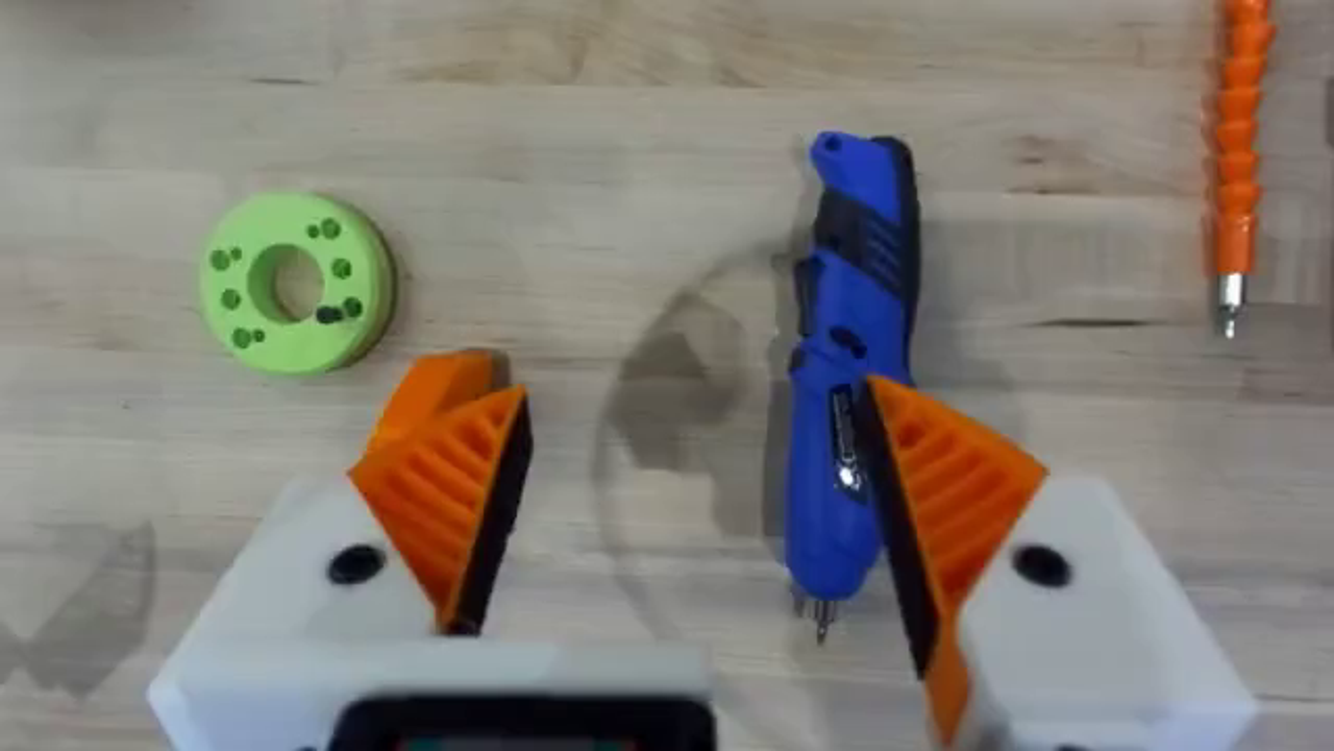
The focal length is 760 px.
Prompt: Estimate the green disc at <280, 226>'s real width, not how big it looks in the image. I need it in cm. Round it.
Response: 9 cm

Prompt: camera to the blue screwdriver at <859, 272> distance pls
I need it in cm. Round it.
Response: 33 cm

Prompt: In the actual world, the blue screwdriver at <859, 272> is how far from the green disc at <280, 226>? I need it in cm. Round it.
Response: 27 cm

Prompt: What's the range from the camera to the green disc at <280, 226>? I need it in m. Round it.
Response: 0.36 m

